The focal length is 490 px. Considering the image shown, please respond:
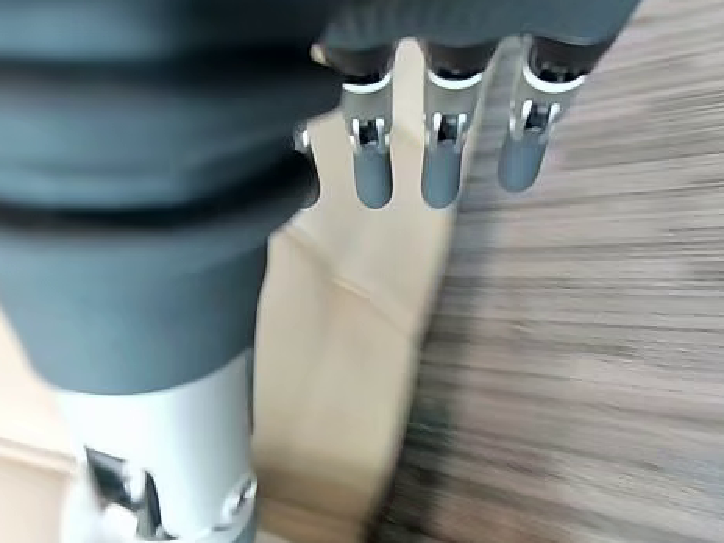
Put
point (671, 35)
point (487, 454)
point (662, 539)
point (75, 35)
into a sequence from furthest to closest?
1. point (671, 35)
2. point (487, 454)
3. point (662, 539)
4. point (75, 35)

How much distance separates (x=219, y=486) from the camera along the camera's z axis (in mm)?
96

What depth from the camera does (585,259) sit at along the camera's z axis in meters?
0.56

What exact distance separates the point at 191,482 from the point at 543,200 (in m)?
0.61

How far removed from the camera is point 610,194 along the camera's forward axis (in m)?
0.58

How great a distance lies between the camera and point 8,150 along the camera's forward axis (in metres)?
0.05

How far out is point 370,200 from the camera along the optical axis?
183 millimetres

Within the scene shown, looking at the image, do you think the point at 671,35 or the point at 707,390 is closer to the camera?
the point at 707,390

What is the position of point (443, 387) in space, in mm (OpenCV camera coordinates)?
(94, 134, 558)

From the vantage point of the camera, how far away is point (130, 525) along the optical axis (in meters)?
0.09

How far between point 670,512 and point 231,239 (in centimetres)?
48.6

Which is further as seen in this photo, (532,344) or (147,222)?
(532,344)

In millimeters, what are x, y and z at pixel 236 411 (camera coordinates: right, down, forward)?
(-23, 25, 87)

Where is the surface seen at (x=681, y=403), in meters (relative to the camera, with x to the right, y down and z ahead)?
(0.285, 0.118, 0.444)

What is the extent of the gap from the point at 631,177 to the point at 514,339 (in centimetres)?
23.2

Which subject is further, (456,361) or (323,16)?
(456,361)

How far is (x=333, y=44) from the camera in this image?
0.07 metres

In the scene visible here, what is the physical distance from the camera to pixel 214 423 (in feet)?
0.27

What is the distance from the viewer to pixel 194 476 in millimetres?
88

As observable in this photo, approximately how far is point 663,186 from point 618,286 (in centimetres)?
12.9

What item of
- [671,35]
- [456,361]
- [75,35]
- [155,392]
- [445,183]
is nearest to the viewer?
[75,35]

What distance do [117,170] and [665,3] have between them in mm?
845

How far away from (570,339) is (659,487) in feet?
0.51
